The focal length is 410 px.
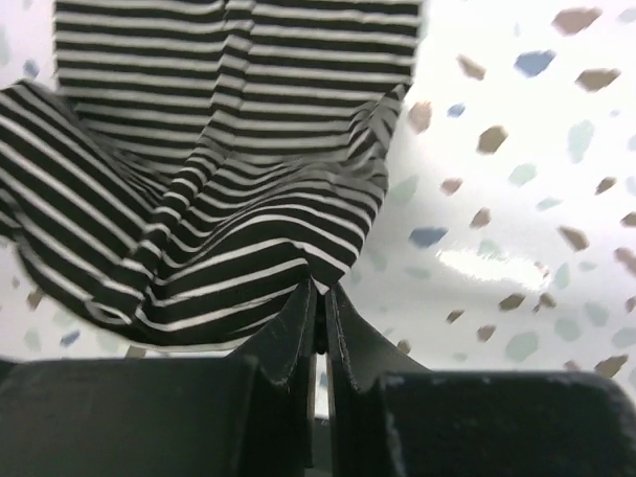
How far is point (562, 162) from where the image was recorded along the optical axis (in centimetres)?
21.1

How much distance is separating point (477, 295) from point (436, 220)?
0.049 m

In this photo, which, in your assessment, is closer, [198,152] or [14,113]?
[14,113]

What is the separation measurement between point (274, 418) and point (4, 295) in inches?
11.94

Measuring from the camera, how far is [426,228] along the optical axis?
8.95 inches

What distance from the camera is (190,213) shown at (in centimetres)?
19.0

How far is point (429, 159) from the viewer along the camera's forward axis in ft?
0.722

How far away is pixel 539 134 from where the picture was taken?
210 mm

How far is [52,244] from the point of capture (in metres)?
0.161

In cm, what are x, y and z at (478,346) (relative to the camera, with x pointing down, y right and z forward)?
(6.3, 9.3, 23.6)

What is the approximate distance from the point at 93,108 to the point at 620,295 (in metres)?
0.312

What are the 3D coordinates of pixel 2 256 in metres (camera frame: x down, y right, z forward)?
(0.012, -0.204, 0.266)

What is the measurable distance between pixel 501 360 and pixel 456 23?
186 mm

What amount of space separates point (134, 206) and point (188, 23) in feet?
0.358

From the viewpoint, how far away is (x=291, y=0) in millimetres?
210

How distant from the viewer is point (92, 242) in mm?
164

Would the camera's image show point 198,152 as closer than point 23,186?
No

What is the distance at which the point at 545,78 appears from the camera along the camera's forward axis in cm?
20.5

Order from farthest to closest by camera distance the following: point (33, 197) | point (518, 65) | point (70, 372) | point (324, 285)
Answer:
point (518, 65)
point (33, 197)
point (324, 285)
point (70, 372)

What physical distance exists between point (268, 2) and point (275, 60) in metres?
0.028

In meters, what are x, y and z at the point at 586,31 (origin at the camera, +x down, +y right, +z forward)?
(-0.102, 0.132, 0.198)

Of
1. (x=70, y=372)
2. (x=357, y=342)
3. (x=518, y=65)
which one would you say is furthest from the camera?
(x=518, y=65)

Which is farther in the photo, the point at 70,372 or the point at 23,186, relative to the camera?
the point at 23,186
